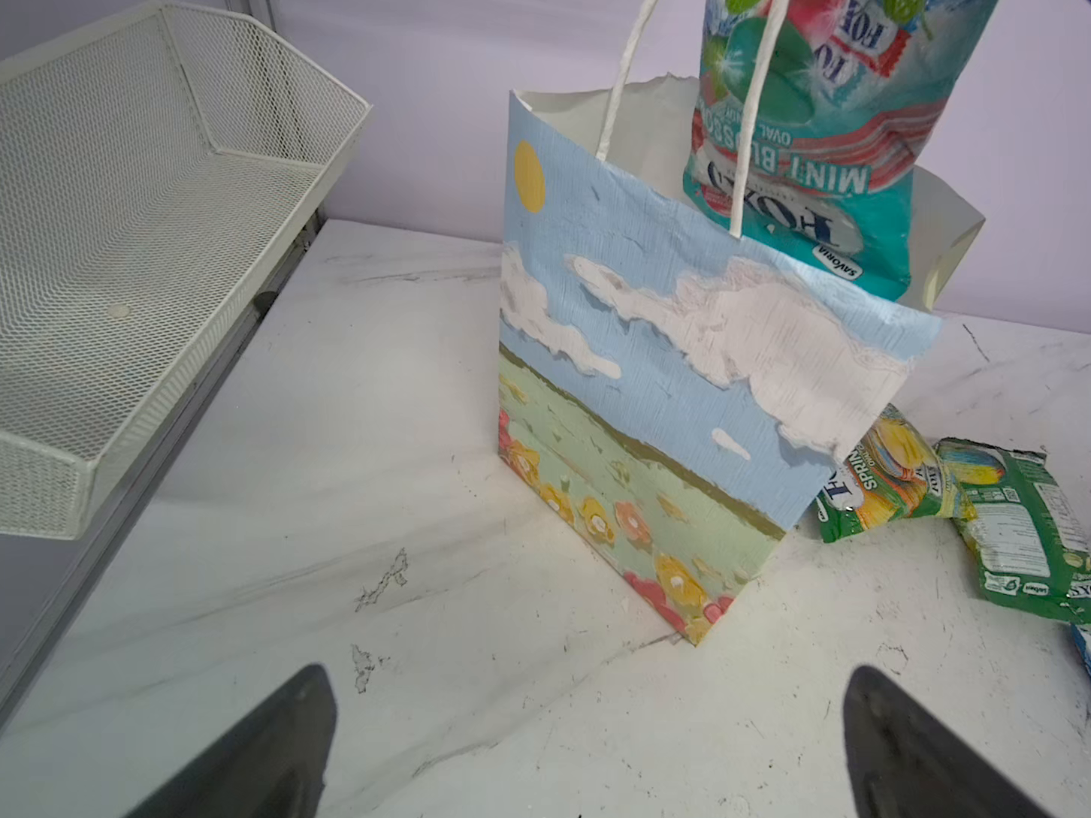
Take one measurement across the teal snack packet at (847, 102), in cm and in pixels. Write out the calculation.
Physical size ≈ 10.1 cm
Opposite edges: (701, 56), (934, 129)
Size in pixels = √((934 − 701)² + (129 − 56)²) = 244 px
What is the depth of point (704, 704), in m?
0.337
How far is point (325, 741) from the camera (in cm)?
9.2
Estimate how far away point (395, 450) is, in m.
0.423
